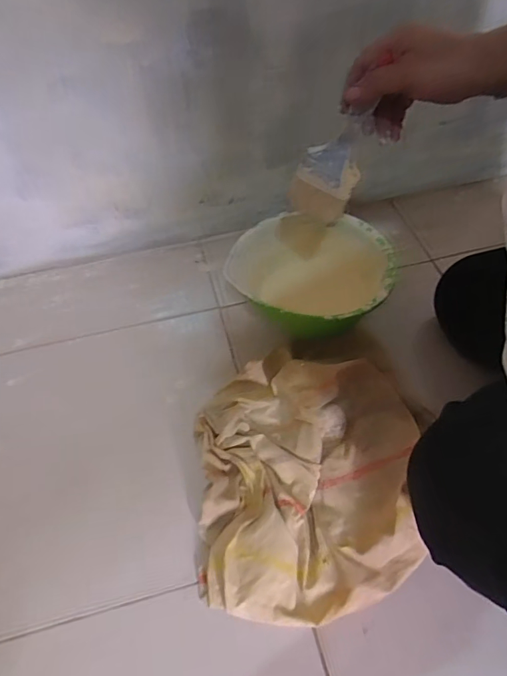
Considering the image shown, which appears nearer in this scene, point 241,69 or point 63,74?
point 63,74

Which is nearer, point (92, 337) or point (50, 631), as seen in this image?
point (50, 631)

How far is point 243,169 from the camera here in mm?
800

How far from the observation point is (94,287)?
0.802 metres

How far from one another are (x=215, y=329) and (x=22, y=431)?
327 mm

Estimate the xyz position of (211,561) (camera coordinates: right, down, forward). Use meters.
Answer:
(-0.049, 0.261, 0.517)

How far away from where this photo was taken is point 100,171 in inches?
28.64

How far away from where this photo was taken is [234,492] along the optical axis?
56.5 centimetres

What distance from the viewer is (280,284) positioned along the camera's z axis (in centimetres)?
74.4

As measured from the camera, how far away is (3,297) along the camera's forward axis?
0.799 meters

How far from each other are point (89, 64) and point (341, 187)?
0.386 metres

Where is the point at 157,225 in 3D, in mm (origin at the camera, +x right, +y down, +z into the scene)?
(-179, -209, 828)

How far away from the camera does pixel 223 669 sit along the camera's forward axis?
1.632ft

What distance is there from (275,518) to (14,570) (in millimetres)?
335

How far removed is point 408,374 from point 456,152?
1.654 ft

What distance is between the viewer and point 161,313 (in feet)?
2.484

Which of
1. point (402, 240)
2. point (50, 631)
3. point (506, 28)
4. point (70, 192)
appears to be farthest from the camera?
point (402, 240)

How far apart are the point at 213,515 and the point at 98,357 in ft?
1.087

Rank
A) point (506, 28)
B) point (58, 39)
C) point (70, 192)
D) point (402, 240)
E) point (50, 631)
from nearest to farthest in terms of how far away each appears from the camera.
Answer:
point (506, 28) → point (50, 631) → point (58, 39) → point (70, 192) → point (402, 240)

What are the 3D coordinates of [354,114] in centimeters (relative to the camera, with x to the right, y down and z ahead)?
(10.4, -22.8, 45.2)

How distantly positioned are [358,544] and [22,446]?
475 mm

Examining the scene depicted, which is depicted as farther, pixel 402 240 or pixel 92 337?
pixel 402 240

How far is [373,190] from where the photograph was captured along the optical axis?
924 millimetres
